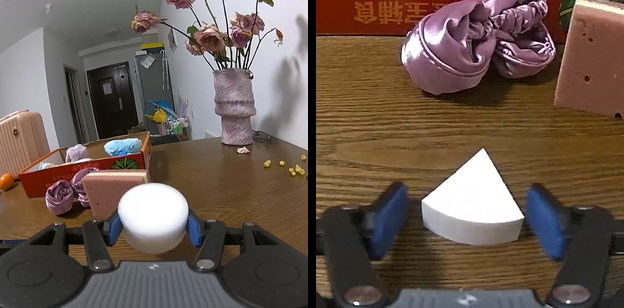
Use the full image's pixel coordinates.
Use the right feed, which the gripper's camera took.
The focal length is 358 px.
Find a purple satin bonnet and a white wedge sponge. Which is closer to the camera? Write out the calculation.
Purple satin bonnet: pixel (478, 39), depth ~ 22.6 cm
White wedge sponge: pixel (473, 208), depth ~ 14.5 cm
Compare the depths: 14.5 < 22.6
Closer to the camera: white wedge sponge
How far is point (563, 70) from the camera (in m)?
0.221
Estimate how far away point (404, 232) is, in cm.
15.6
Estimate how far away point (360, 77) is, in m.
0.250
